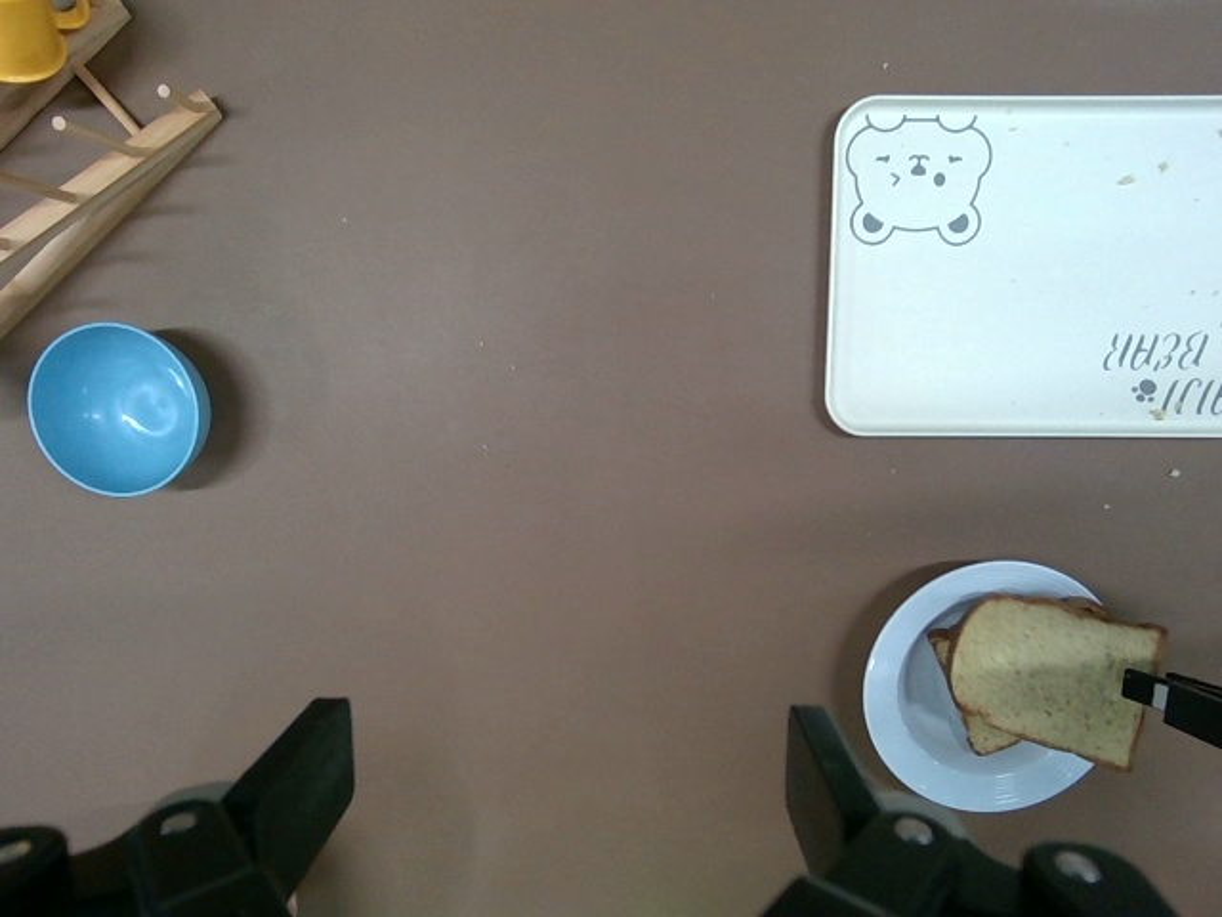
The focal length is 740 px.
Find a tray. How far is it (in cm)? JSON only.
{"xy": [1028, 243], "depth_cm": 59.6}
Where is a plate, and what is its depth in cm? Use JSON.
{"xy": [919, 734], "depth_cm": 63.0}
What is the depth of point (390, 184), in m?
0.60
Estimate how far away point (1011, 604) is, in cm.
58.1
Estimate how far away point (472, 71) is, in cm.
58.7
